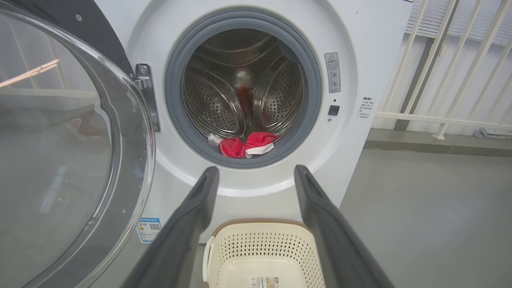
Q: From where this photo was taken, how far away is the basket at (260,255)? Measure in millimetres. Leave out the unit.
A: 582
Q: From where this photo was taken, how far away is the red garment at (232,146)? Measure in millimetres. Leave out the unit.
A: 510
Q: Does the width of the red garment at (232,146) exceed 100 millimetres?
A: no
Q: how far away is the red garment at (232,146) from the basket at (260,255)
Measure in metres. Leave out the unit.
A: 0.347
